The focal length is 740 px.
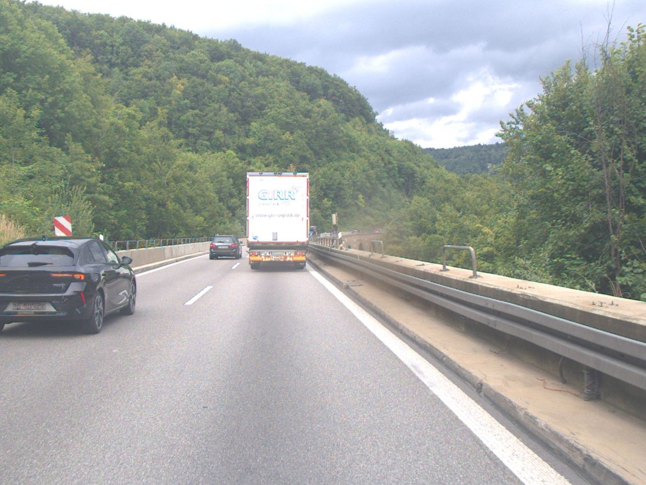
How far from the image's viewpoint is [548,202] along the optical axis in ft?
68.4

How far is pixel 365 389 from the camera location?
25.2 feet

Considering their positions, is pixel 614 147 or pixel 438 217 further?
pixel 438 217

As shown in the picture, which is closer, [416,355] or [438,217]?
[416,355]

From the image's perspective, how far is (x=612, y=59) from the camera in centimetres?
1739

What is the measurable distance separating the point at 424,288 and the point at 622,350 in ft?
23.1

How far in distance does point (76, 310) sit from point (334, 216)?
24.7 metres

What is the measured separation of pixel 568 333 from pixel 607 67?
1248 centimetres

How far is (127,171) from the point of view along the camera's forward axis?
61221 mm

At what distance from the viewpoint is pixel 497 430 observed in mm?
6102

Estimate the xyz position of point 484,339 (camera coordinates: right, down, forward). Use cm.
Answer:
(207, 119, 964)

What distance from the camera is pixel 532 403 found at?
20.8ft

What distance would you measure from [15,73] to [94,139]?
7.76 meters

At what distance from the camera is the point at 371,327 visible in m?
12.7

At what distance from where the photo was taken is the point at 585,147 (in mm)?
18933

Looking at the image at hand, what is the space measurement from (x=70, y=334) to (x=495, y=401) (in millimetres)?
5863

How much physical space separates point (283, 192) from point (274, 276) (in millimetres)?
3264

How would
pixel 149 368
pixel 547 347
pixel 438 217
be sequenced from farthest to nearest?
pixel 438 217, pixel 149 368, pixel 547 347

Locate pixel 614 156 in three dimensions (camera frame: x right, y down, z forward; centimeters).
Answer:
(655, -186, 1696)

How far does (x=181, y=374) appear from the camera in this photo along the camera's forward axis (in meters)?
8.43

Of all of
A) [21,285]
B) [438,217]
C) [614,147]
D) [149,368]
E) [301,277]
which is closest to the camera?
[149,368]

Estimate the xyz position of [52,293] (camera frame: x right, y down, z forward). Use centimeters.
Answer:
(-359, 64, 970)

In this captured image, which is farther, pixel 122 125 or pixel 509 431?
pixel 122 125
